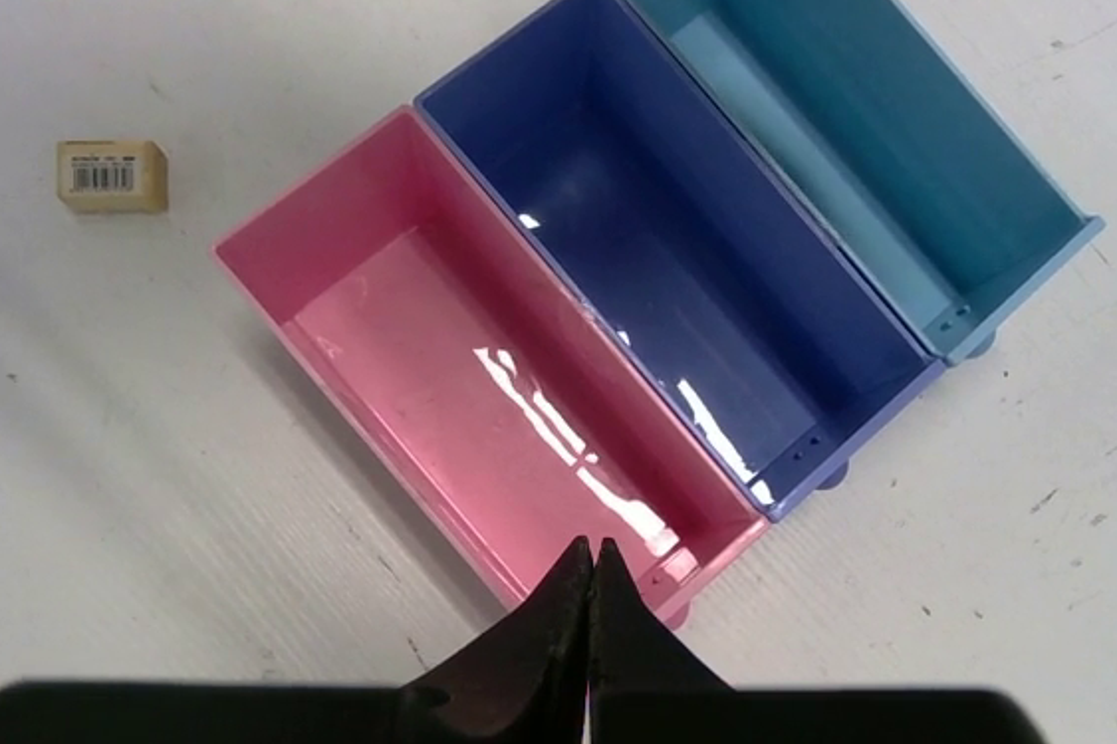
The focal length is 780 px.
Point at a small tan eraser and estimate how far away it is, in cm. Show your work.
Pixel: (102, 175)
Opposite edges: (113, 141), (113, 211)
Size in pixels = 211 - 141 = 70 px
True size ≈ 2.4 cm
Distance from the camera = focal length · true size / size in pixels = 780 · 2.4 / 70 = 26.7 cm
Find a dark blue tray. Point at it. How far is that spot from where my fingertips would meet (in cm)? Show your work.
Where the fingertips would meet: pixel (592, 556), depth ≈ 14.9 cm
Dark blue tray: pixel (741, 310), depth ≈ 30.5 cm
Forward = object depth - fingertip depth = 30.5 - 14.9 = 15.6 cm
Right of the fingertips ≈ 5.2 cm
Down from the fingertips ≈ -7.9 cm
Straight-line distance = √(forward² + right² + down²) = √(15.6² + 5.2² + (-7.9)²) = 18.2 cm
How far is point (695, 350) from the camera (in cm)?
30.3
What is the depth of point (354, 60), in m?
0.303
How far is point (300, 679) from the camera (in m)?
0.278
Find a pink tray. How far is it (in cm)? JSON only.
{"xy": [397, 284], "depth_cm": 29.2}
